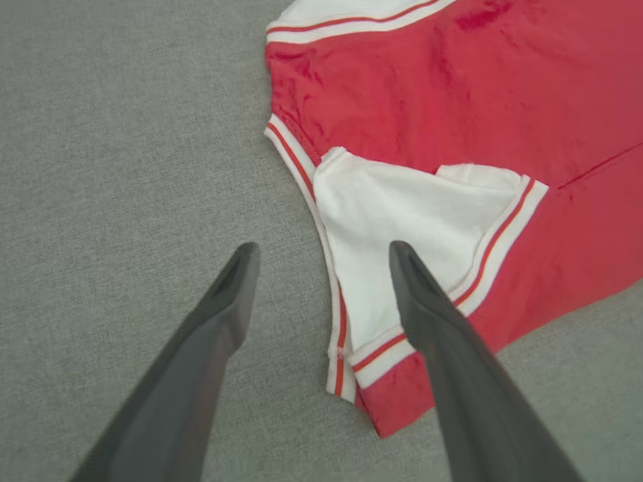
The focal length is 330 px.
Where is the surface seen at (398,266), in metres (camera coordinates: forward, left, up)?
(0.098, -0.023, -0.007)

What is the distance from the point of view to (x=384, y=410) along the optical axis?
173mm

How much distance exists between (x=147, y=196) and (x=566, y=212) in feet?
0.89

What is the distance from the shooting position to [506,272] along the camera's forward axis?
0.20 meters

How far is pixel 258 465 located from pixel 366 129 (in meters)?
0.20

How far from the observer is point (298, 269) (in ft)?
0.62

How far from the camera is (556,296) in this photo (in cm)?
20.2

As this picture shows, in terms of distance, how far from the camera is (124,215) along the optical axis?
185 millimetres

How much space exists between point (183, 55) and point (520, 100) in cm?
23.9

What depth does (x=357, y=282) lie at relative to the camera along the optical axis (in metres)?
0.18

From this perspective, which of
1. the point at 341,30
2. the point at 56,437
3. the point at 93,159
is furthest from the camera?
the point at 341,30

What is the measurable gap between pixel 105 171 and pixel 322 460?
208 mm

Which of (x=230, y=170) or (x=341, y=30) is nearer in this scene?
(x=230, y=170)

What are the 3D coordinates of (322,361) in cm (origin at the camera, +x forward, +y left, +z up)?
(18.4, -0.1, -6.7)

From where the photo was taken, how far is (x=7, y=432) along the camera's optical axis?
15.9cm

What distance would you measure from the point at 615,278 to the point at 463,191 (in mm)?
129

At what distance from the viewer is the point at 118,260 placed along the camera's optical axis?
0.592ft

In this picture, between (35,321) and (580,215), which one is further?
(580,215)

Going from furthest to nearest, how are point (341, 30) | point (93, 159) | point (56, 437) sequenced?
1. point (341, 30)
2. point (93, 159)
3. point (56, 437)

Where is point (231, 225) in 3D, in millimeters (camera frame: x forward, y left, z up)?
(191, 53, 9)

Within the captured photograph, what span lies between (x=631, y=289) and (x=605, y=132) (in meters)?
0.12

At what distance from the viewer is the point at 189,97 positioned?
20.6 centimetres
